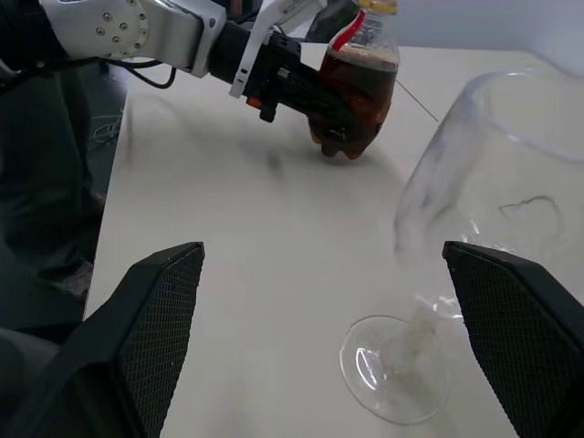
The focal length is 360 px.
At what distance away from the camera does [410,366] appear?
216 mm

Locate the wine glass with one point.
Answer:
[474, 210]

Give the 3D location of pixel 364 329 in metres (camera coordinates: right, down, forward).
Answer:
(0.050, 0.071, 0.232)

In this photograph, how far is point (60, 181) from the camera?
0.811 m

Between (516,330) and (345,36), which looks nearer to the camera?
(516,330)

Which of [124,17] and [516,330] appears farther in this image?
[124,17]

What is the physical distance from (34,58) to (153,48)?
3.47 inches

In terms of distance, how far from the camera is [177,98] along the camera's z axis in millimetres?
420

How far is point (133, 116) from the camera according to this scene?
15.07 inches

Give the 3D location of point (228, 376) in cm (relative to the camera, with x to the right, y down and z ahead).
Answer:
(-3.3, 8.7, 20.1)

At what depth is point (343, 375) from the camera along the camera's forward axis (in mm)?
210

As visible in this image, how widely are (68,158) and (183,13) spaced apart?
67.2 cm

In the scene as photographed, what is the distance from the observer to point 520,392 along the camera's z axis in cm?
7.0

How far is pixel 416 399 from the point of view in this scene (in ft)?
0.668

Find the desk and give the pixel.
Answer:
[236, 236]

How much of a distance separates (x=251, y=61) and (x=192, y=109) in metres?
0.137

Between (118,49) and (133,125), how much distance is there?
9.6 cm

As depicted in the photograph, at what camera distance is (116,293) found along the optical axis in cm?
6.9

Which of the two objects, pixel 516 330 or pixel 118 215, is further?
pixel 118 215
